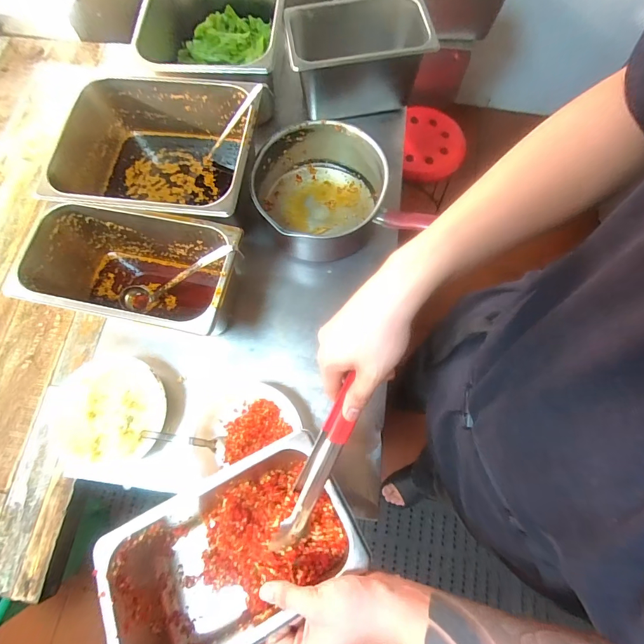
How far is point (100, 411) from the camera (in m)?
0.552
